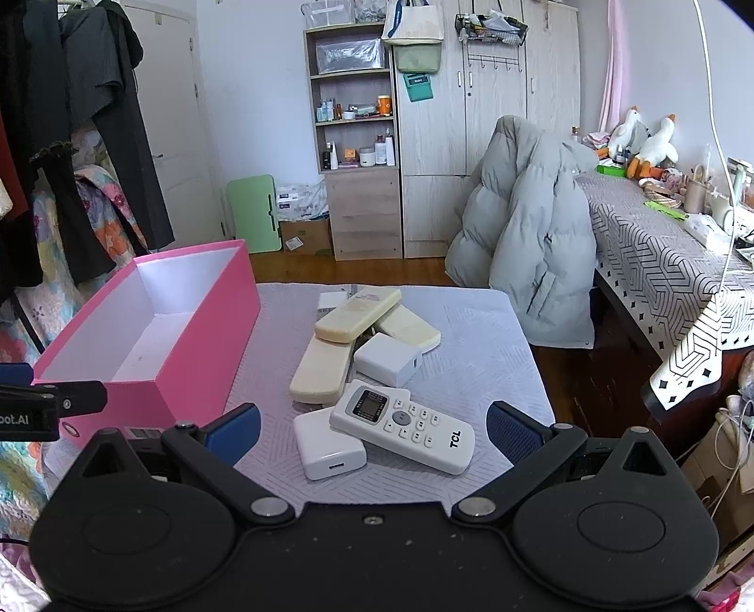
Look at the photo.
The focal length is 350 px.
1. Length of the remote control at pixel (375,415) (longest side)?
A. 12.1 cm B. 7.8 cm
A. 12.1 cm
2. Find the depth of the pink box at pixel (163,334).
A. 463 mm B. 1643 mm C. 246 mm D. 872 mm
A. 463 mm
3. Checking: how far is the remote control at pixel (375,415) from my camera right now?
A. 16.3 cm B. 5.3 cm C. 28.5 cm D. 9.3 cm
C. 28.5 cm
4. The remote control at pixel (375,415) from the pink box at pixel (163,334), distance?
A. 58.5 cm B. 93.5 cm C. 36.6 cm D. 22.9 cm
C. 36.6 cm
